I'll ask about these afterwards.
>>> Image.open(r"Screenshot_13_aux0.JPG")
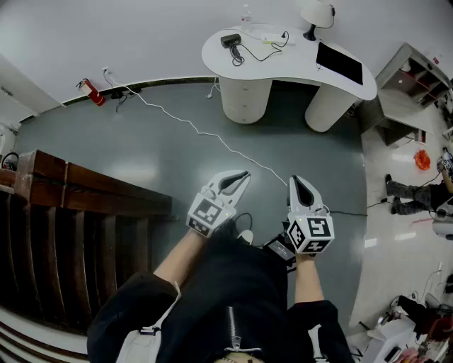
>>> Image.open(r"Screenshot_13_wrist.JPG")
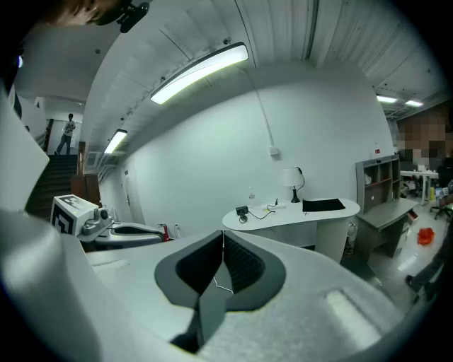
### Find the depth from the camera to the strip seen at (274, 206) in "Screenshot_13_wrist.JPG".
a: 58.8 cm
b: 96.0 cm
b: 96.0 cm

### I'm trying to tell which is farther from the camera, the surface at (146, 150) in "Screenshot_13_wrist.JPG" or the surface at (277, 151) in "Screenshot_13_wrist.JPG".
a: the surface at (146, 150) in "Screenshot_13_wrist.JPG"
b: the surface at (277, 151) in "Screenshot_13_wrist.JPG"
a: the surface at (146, 150) in "Screenshot_13_wrist.JPG"

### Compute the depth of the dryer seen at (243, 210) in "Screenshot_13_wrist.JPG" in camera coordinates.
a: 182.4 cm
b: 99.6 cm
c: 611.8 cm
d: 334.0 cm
b: 99.6 cm

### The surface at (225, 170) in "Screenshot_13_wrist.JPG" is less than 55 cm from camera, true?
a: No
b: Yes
a: No

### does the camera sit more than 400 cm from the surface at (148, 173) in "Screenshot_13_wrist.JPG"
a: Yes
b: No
b: No

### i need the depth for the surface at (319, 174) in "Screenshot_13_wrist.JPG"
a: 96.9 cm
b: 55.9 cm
a: 96.9 cm

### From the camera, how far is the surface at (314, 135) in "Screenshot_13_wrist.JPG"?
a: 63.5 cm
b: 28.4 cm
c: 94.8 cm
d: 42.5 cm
c: 94.8 cm

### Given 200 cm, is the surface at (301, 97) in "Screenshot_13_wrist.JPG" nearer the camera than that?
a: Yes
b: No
a: Yes

